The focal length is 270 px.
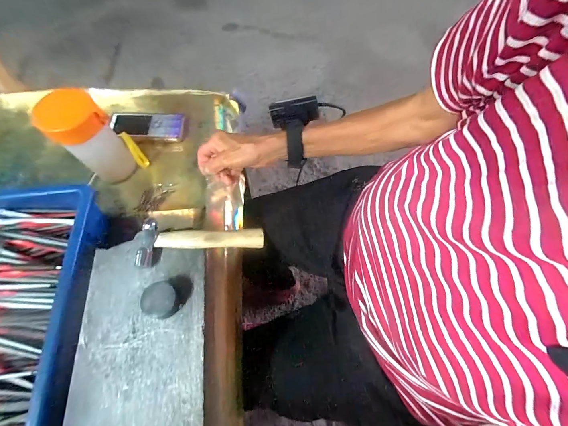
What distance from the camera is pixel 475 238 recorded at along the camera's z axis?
0.18 meters

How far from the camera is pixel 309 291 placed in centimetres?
46.6

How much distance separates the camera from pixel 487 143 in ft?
0.61

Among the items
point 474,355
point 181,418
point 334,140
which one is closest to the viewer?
point 474,355

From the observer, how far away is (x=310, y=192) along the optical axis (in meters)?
0.51

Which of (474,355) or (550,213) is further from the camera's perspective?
(474,355)

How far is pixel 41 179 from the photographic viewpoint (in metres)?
0.45

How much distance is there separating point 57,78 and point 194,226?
159.3cm

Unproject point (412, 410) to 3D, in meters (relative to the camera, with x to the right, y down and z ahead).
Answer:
(0.149, 0.228, 0.314)

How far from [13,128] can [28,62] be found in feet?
3.85

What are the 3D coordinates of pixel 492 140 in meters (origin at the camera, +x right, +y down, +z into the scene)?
(0.141, -0.049, 0.183)

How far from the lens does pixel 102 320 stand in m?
0.30

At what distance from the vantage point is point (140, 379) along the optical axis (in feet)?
0.91

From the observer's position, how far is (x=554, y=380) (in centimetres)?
15.9

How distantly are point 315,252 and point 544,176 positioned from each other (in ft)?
1.19

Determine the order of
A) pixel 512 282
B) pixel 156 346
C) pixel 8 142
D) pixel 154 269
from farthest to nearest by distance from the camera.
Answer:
1. pixel 8 142
2. pixel 154 269
3. pixel 156 346
4. pixel 512 282

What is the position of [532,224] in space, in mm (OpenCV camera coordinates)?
(141, 6, 154)

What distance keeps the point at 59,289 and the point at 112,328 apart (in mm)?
88

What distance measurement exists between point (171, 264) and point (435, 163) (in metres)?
0.30

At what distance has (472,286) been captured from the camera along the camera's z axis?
19.3cm

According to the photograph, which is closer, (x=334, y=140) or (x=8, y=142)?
(x=334, y=140)

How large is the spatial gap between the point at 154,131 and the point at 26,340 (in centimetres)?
33.0

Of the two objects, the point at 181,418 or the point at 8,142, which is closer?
the point at 181,418
